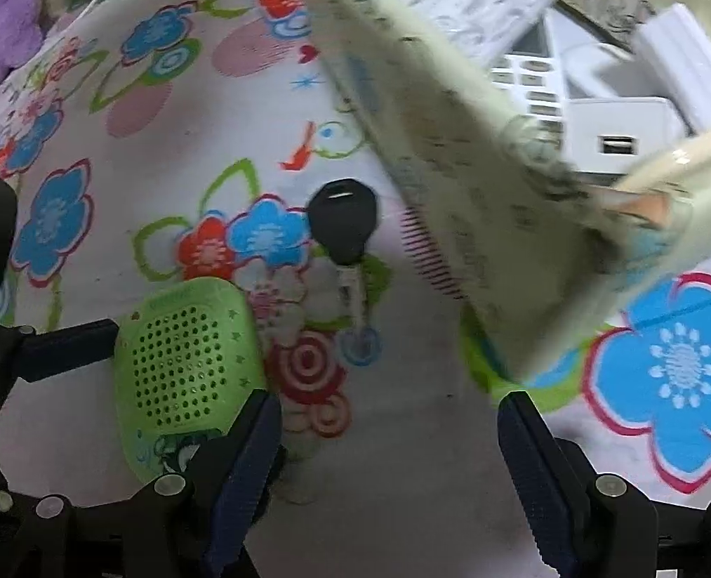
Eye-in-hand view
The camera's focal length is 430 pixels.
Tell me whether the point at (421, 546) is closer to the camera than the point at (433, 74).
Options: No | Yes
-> No
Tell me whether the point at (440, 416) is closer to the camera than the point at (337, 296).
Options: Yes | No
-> Yes
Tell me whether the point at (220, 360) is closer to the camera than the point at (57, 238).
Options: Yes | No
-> Yes
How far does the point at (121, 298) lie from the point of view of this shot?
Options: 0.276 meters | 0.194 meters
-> 0.194 meters
